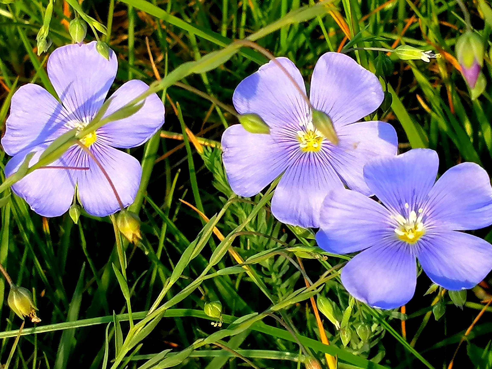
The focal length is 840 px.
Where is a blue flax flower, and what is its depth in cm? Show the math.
Position in the image: (303, 138)
Edge pixels: (238, 194), (375, 76)
Span in the image = √((375 − 238)² + (194 − 76)²) = 181 px
Physical span ≈ 3.8 cm
Distance = focal length × physical span / span in the image = 840 × 3.8 / 181 = 17.6 cm
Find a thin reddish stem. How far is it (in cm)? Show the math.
Position in the image: (103, 172)
Edge pixels: (78, 141), (124, 208)
Span in the image = √((124 − 78)² + (208 − 141)²) = 81 px
Physical span ≈ 1.5 cm
Distance = focal length × physical span / span in the image = 840 × 1.5 / 81 = 15.6 cm
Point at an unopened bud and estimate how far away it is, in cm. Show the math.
Position in the image: (470, 56)
Edge pixels: (469, 31), (472, 88)
Span in the image = √((472 − 469)² + (88 − 31)²) = 57 px
Physical span ≈ 1.0 cm
Distance = focal length × physical span / span in the image = 840 × 1.0 / 57 = 14.7 cm
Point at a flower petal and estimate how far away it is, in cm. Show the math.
Position in the image: (81, 78)
Edge pixels: (75, 44), (87, 121)
Span in the image = √((87 − 75)² + (121 − 44)²) = 78 px
Physical span ≈ 1.7 cm
Distance = focal length × physical span / span in the image = 840 × 1.7 / 78 = 18.3 cm
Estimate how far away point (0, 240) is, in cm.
19.7
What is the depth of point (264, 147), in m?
0.181
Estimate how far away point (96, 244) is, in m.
0.215
